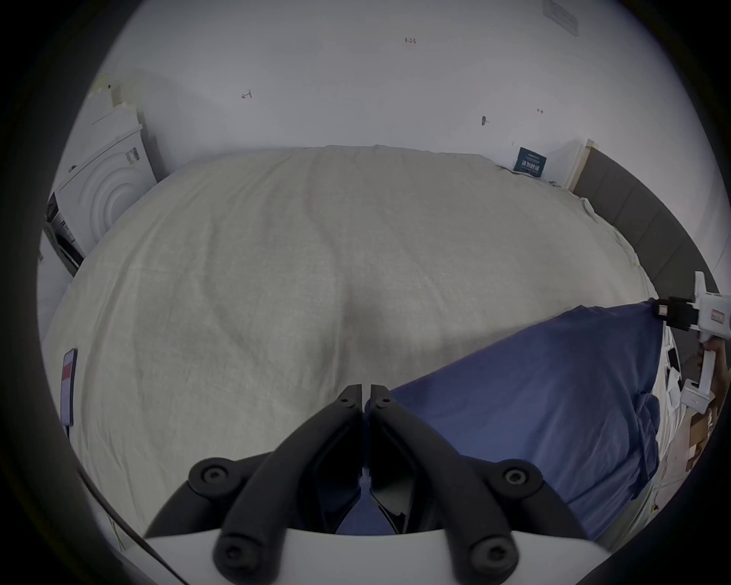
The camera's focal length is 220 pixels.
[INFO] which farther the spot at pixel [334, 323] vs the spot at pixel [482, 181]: The spot at pixel [482, 181].
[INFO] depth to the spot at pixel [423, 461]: 5.2 cm.
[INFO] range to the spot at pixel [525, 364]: 19.3 cm.
